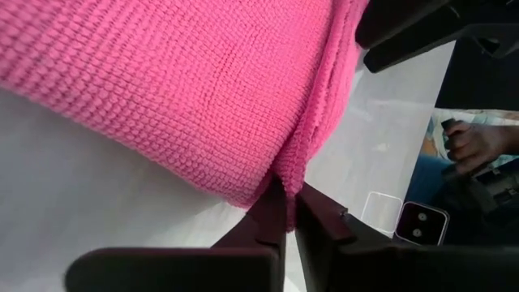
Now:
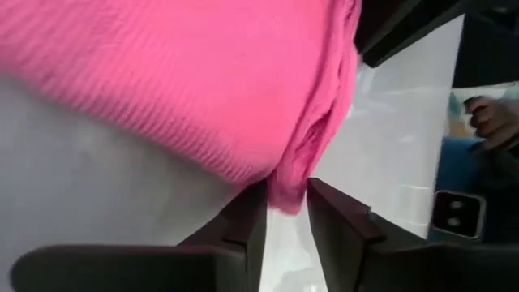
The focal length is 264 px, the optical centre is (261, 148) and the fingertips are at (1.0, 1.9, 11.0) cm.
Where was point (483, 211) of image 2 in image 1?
[446, 225]
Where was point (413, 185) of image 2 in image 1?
[385, 194]
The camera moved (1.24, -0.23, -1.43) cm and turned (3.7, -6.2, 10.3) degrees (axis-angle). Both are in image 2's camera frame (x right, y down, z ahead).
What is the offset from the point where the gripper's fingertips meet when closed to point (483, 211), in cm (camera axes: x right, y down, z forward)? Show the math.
In image 1: (446, 225)
Lens distortion: small
With the camera's turn undone = (446, 225) rotated by (-3.7, 6.2, -10.3) degrees = (510, 211)
Parallax in x = 510 - 483 = 27 px
Pixels from centre = 510 - 261 = 249 px
Depth = (focal length · move right - pixels from centre · move ahead) / parallax = (264 · 1.24 - 249 · (-1.43)) / 27 = (327.36 - (-356.07)) / 27 = 683.43 / 27 = 25.3 cm
Right of the camera ≈ 21.6 cm
Down from the camera ≈ 6.1 cm
From the fingertips = (right, down, depth) - fingertips = (21.6, 6.1, 25.3) - (1.0, 1.9, 11.0) = (20.6, 4.2, 14.3) cm
Is that point where the fingertips would close? no
